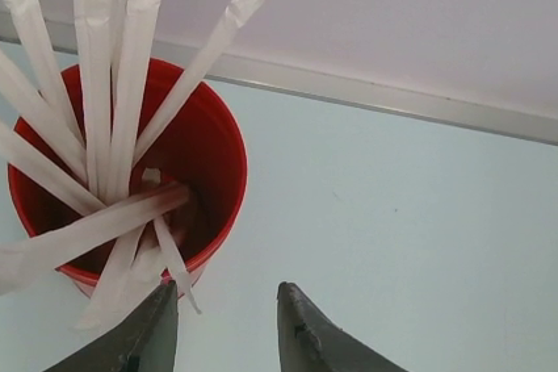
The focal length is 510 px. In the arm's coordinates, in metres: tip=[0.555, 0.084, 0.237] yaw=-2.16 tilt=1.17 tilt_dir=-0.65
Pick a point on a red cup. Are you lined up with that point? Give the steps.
Red cup: at (198, 153)
Spot straight below the gripper: (186, 344)
Error right in the image ≈ 0.000 m
Error up in the image ≈ 0.104 m
Image right, in the arm's axes = (cos(yaw), sin(yaw)) = (cos(-2.16), sin(-2.16)) = (-0.556, -0.831)
Image up, in the arm's axes = (-sin(yaw), cos(yaw)) = (0.831, -0.556)
Move = error right × image right + error up × image up = 0.000 × (-0.556, -0.831) + 0.104 × (0.831, -0.556) = (0.086, -0.058) m
Target = tip + move = (0.555, 0.084) + (0.086, -0.058) = (0.641, 0.026) m
Length of the move = √(0.086² + (-0.058)²) = 0.104 m
Lined up (within 0.02 m)? 0.104 ≥ 0.02, so no
